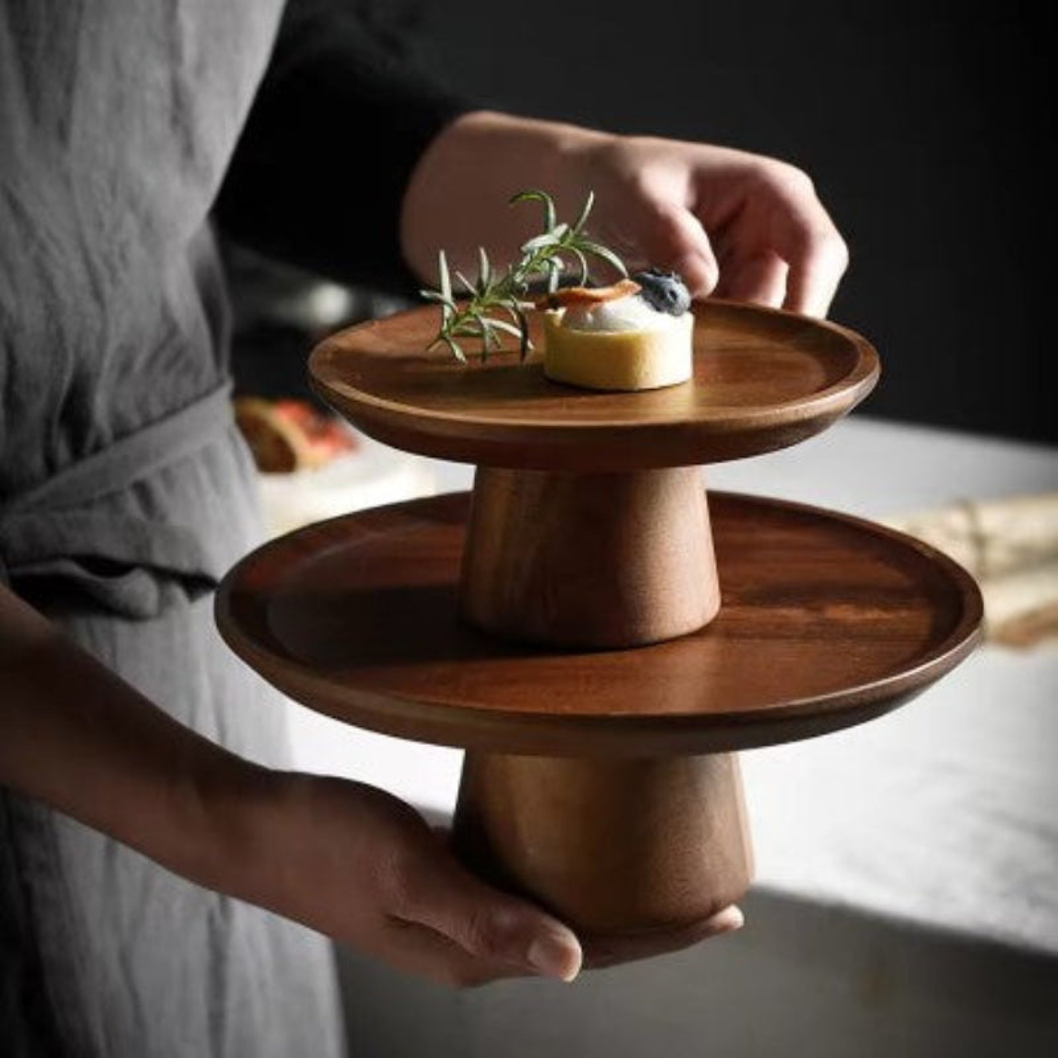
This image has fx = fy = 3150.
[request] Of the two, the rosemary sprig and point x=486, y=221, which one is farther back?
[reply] point x=486, y=221
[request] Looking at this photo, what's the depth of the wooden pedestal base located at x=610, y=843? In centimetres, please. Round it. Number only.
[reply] 116
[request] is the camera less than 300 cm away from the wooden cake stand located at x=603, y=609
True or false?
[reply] True.
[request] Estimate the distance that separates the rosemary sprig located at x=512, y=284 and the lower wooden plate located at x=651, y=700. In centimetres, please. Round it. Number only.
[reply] 18
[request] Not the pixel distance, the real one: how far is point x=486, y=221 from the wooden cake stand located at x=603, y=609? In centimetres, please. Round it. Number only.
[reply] 29
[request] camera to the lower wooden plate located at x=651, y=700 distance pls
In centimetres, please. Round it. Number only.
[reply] 108
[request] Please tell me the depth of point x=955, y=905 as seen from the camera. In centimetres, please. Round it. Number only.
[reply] 164
